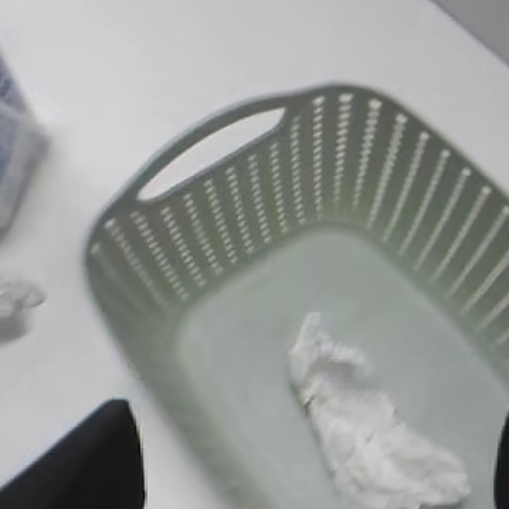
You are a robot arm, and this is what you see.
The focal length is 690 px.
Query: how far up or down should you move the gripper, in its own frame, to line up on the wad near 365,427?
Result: 9.4 cm down
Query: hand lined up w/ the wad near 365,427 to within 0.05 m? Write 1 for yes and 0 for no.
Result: 0
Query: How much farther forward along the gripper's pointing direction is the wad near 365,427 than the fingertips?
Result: 14.7 cm
